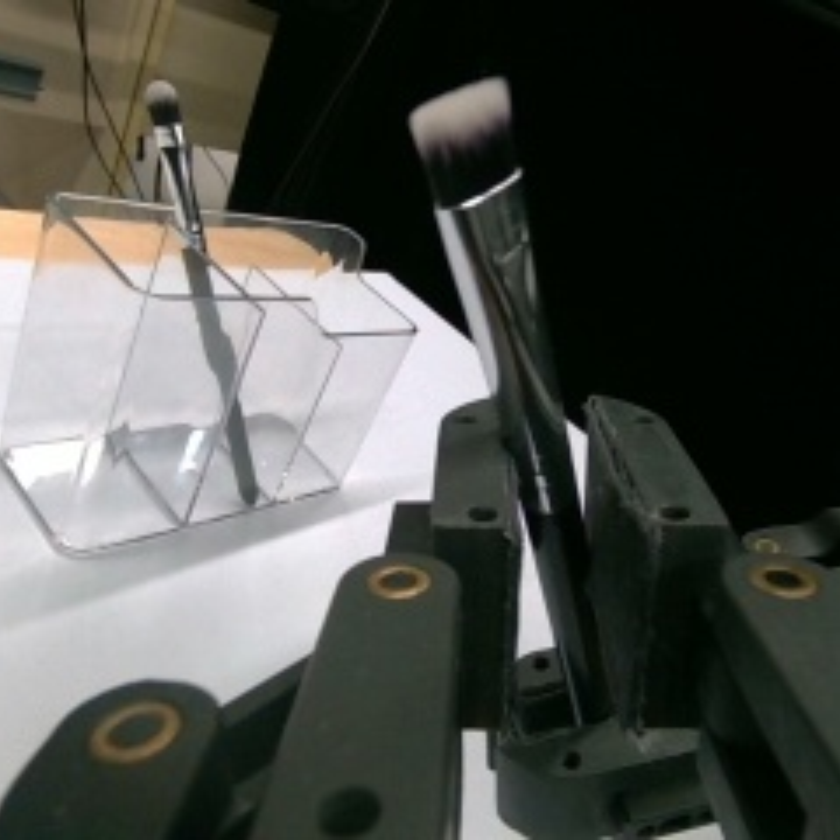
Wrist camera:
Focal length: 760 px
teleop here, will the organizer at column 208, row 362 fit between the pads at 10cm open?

No

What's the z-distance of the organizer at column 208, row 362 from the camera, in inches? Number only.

9.2

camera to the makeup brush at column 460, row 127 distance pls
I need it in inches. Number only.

3.0

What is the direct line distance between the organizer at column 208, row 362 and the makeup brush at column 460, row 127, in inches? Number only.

6.9

